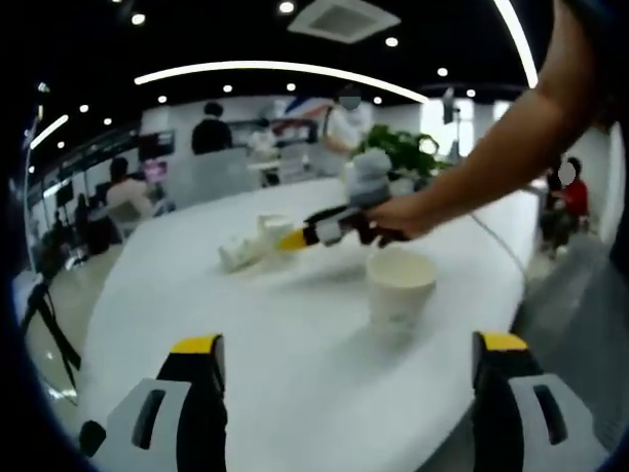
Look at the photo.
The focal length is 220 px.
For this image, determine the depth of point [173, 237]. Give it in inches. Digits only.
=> 24.2
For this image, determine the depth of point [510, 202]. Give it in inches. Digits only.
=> 31.9
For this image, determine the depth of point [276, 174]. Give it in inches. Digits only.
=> 112.4
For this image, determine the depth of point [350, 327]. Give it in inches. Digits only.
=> 10.1
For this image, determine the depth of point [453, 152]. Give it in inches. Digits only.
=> 72.0
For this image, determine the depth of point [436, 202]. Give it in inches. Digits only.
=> 10.0
